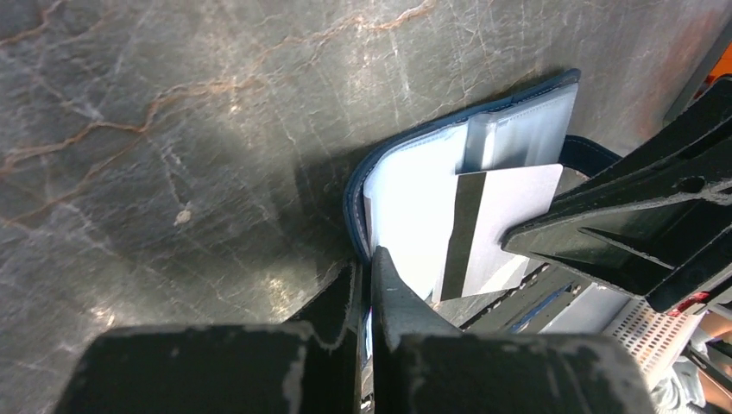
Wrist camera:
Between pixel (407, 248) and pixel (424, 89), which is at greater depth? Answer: Pixel (407, 248) lies farther out.
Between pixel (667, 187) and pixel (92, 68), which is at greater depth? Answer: Pixel (667, 187) lies farther out.
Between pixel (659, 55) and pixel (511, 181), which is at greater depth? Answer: Pixel (659, 55) lies farther out.
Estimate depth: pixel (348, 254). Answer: About 15.1 cm.
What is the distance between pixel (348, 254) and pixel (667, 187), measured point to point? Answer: The distance is about 14.1 cm.
